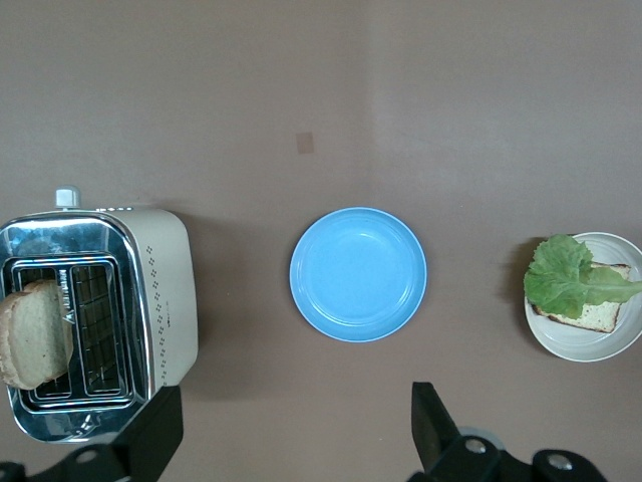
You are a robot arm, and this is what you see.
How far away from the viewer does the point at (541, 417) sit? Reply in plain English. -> Measured from the camera, the point at (541, 417) is 62 cm away.
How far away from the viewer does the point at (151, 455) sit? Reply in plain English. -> Measured from the camera, the point at (151, 455) is 12 cm away.
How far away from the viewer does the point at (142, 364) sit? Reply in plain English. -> Measured from the camera, the point at (142, 364) is 41 cm away.
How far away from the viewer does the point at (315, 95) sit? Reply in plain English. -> Measured from the camera, the point at (315, 95) is 55 cm away.
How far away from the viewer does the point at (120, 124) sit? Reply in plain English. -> Measured from the camera, the point at (120, 124) is 55 cm away.
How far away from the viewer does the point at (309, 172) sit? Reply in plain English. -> Measured from the camera, the point at (309, 172) is 57 cm away.
